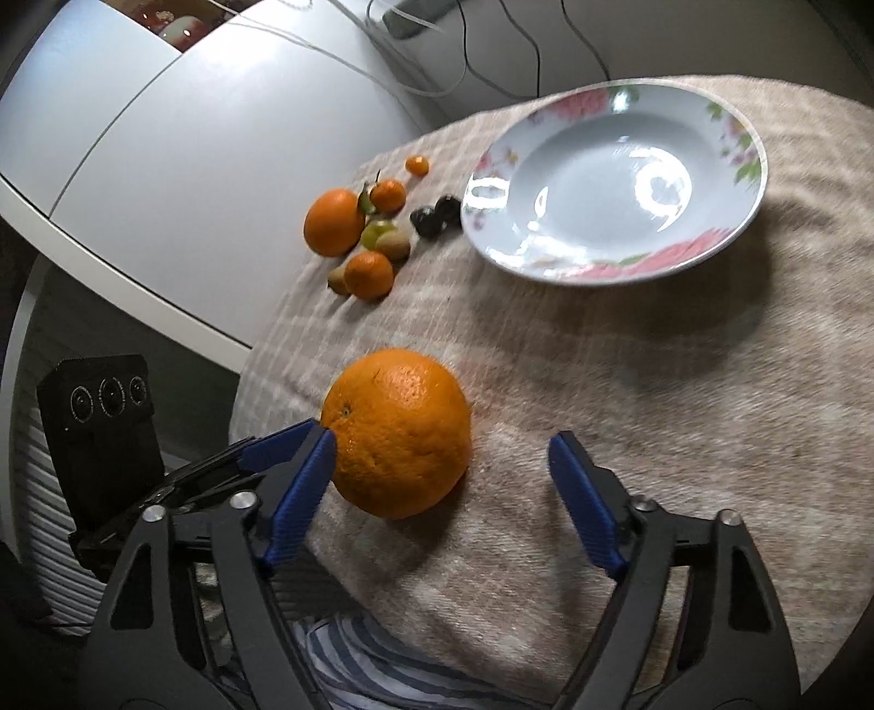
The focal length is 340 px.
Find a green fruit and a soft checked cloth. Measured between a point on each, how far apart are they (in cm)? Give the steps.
Green fruit: at (377, 228), depth ≈ 28.2 cm
Soft checked cloth: at (720, 383), depth ≈ 9.4 cm
Difference in the image plane ≈ 19.9 cm
Depth difference = 28.2 - 9.4 = 18.8 cm
Distance = sqrt(difference in the image plane^2 + depth difference^2) = sqrt(19.9^2 + 18.8^2) = 27.4 cm
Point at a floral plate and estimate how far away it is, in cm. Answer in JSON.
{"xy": [620, 181], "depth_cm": 16.0}
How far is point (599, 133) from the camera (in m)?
0.176
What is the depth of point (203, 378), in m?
0.399
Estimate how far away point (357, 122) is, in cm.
50.2
